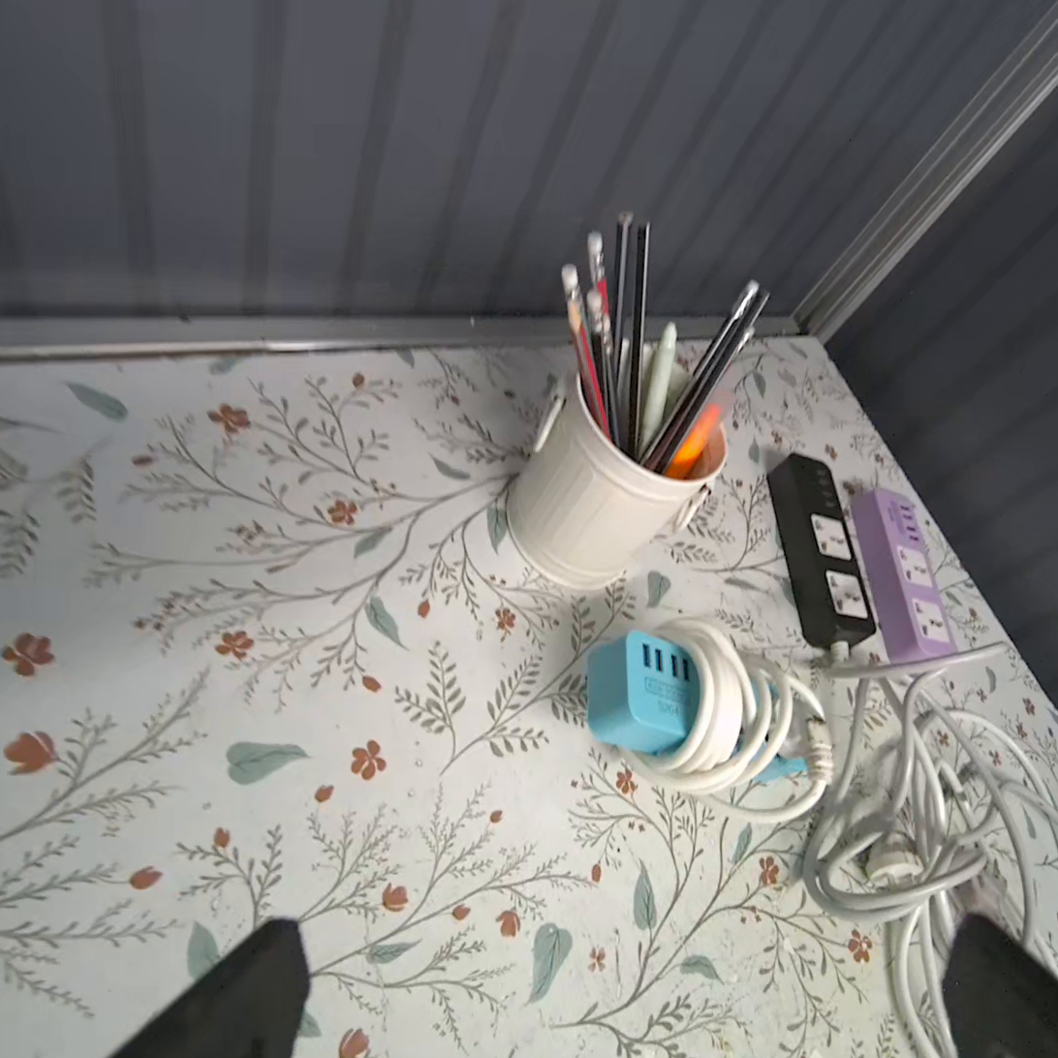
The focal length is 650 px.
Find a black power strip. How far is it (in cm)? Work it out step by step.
Pixel: (813, 530)
Opposite edges: (791, 454), (843, 642)
Size in pixels = sqrt((843 - 791)**2 + (642 - 454)**2) = 195 px
Actual size ~ 15.7 cm
Depth = focal length * actual size / size in pixels = 650 * 15.7 / 195 = 52.3 cm
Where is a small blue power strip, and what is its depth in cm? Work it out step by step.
Pixel: (638, 671)
Opposite edges: (587, 692), (699, 692)
Size in pixels = 699 - 587 = 112 px
Actual size ~ 6.2 cm
Depth = focal length * actual size / size in pixels = 650 * 6.2 / 112 = 36.0 cm
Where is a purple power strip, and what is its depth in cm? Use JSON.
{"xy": [890, 543], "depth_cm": 56.4}
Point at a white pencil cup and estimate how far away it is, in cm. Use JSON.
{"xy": [587, 506], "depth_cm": 35.8}
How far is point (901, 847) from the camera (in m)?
0.427
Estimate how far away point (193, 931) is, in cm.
25.7
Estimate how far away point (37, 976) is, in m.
0.231
